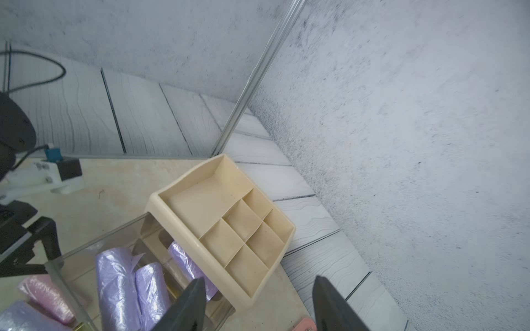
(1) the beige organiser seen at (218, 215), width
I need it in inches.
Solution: 7.9 inches, roughly.
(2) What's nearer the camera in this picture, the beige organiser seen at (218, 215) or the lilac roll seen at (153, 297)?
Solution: The lilac roll, I think.
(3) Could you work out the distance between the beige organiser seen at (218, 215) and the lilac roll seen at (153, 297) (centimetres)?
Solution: Close to 13.2 centimetres.
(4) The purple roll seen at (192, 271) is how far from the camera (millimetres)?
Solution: Roughly 290 millimetres.
